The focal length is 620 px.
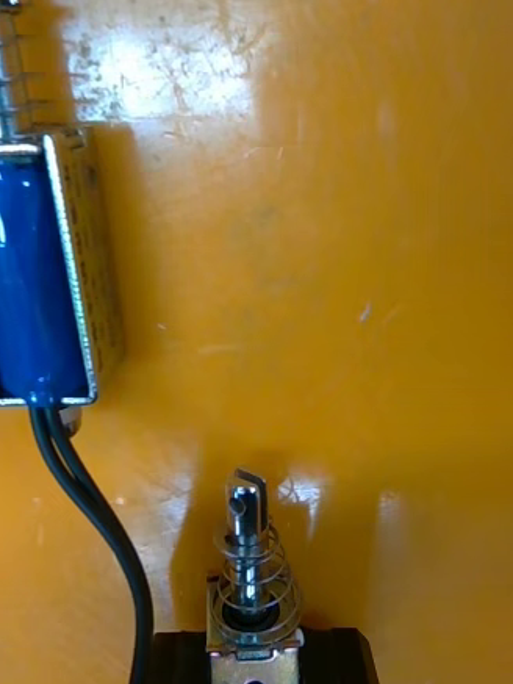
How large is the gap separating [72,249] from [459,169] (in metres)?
0.04

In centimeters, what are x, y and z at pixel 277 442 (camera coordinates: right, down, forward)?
(0.3, 1.4, 8.7)

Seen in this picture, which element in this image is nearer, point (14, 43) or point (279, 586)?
point (14, 43)

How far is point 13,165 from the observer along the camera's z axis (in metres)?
0.06

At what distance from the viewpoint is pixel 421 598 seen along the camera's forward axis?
0.318 ft

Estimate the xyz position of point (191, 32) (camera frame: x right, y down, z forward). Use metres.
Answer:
(-0.007, -0.034, 0.068)

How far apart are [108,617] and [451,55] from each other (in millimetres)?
100

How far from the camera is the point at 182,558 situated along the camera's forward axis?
0.10 m

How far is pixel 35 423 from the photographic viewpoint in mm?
72

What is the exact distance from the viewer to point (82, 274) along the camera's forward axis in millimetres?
67

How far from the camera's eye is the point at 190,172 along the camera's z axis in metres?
0.07

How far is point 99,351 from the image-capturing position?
0.234 ft

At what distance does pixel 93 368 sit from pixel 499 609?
0.07 meters

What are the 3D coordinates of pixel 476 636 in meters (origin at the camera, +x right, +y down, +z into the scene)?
(0.036, 0.048, 0.099)

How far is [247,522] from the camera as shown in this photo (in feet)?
0.27

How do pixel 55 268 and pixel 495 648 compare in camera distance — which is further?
pixel 495 648

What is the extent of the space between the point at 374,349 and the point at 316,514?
0.03m

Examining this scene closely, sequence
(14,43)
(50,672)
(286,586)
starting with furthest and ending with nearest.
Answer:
(50,672) → (286,586) → (14,43)

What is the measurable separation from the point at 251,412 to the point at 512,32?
0.06 m

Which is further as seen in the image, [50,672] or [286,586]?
[50,672]

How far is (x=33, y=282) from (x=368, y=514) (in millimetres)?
57

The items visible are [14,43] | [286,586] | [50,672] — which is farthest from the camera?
[50,672]

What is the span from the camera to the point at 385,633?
100mm
